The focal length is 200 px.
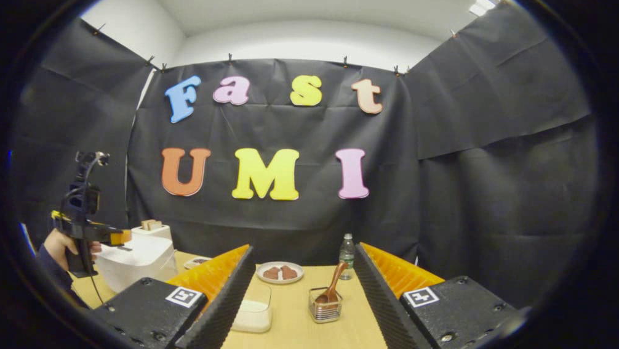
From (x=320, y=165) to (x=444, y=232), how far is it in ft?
2.560

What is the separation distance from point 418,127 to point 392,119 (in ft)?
0.610

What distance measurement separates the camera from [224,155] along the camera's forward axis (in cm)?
98.6

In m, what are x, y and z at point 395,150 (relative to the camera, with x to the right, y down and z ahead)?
(0.503, -0.154, 1.068)

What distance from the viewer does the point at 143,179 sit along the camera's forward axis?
82.7 cm

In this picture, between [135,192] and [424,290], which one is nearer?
[424,290]

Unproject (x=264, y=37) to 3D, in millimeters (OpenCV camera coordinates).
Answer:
(-411, -1478, 1407)

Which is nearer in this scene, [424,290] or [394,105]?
[424,290]

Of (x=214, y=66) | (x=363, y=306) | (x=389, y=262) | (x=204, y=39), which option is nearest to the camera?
(x=389, y=262)

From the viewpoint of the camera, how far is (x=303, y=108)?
3.486 feet

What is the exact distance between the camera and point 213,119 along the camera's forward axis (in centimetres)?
99.2

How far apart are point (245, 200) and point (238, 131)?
1.400 feet

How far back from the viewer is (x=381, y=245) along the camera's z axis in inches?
39.57

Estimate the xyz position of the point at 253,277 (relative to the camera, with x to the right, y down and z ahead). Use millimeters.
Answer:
(-214, 461, 654)

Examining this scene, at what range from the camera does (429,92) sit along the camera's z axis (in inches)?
36.90

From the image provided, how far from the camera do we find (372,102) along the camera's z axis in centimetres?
110.3

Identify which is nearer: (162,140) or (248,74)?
(162,140)

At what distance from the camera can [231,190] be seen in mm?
963

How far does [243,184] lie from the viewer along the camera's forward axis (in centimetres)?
97.7

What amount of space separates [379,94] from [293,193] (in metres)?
0.886

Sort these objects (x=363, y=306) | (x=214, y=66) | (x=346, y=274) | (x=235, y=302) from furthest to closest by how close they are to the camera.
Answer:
(x=214, y=66) → (x=346, y=274) → (x=363, y=306) → (x=235, y=302)

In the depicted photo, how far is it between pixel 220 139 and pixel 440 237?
1328 millimetres

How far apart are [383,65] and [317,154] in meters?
0.982
